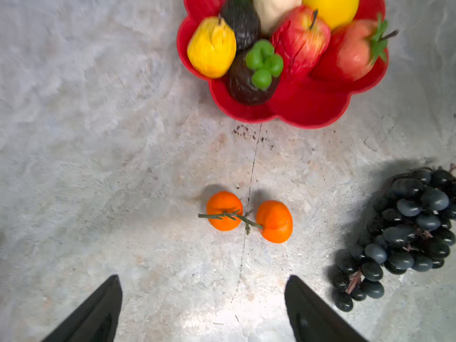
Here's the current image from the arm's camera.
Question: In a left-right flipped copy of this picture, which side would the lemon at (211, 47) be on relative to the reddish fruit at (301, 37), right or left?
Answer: right

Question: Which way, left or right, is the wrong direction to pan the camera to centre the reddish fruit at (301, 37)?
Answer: left

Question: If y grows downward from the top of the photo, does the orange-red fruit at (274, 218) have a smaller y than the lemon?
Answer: no

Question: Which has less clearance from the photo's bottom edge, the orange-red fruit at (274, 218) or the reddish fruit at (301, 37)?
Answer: the orange-red fruit

